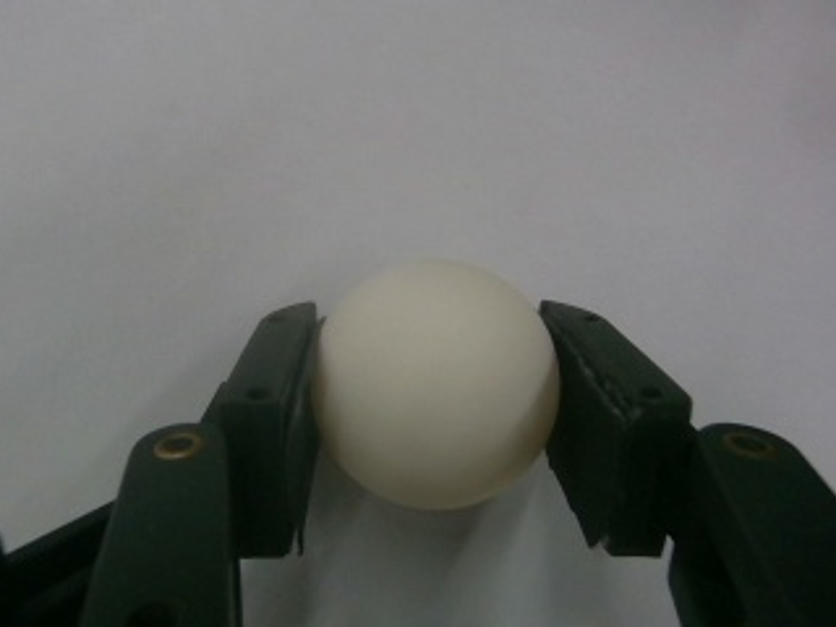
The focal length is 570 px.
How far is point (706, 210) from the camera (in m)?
0.155
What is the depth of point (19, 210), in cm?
12.7
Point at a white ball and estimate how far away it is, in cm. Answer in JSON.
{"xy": [437, 369], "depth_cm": 7.5}
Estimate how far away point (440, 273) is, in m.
0.085
